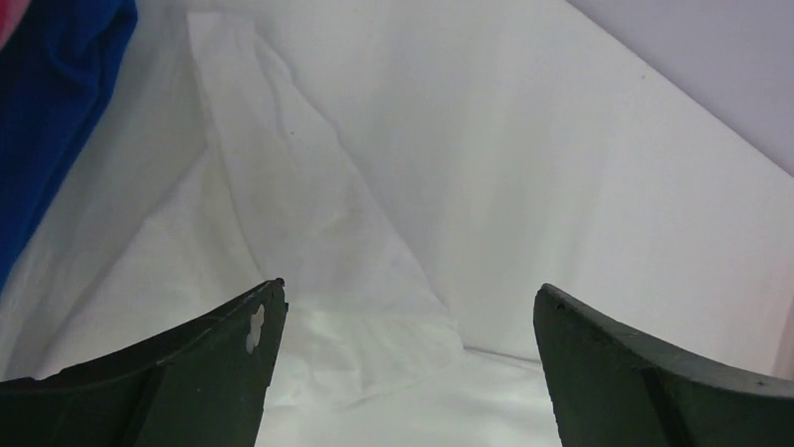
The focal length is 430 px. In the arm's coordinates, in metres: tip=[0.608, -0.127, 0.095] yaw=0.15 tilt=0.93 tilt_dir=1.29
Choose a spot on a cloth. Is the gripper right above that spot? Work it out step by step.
Cloth: pixel (56, 64)
Going straight down, the gripper lands at: (340, 273)
Error right in the image ≈ -0.100 m
Error up in the image ≈ 0.071 m
Image right, in the arm's axes = (cos(yaw), sin(yaw)) = (cos(0.15), sin(0.15)) = (0.989, 0.149)
Image up, in the arm's axes = (-sin(yaw), cos(yaw)) = (-0.149, 0.989)
Move = error right × image right + error up × image up = -0.100 × (0.989, 0.149) + 0.071 × (-0.149, 0.989) = (-0.109, 0.055) m
New position = tip + move = (0.608, -0.127) + (-0.109, 0.055) = (0.499, -0.072) m
Distance to move = √((-0.109)² + 0.055²) = 0.122 m
Lined up (within 0.02 m)? 0.122 ≥ 0.02, so no
